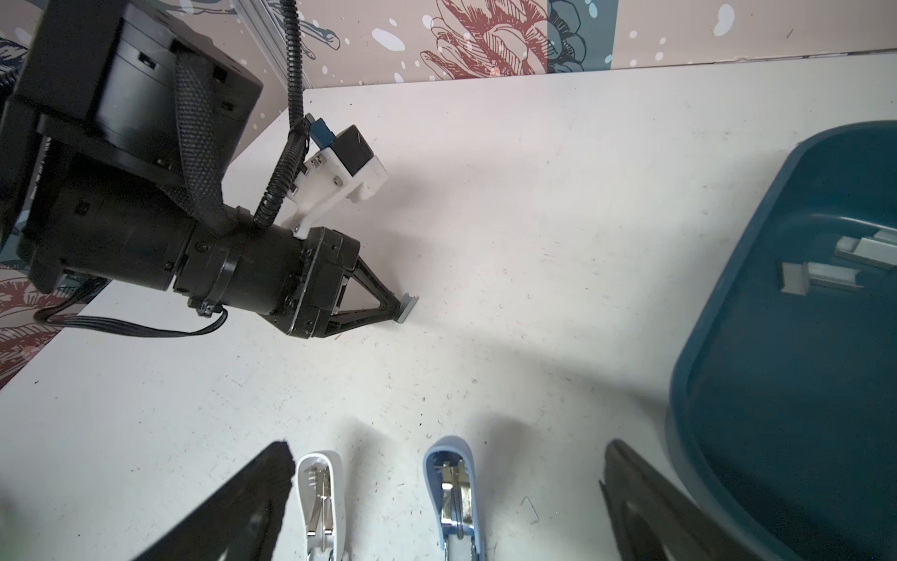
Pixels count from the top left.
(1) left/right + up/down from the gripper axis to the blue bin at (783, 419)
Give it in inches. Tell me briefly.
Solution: Move the gripper 7.5 inches right and 2.3 inches down.
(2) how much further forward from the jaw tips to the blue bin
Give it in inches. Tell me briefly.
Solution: The blue bin is 2.3 inches ahead.
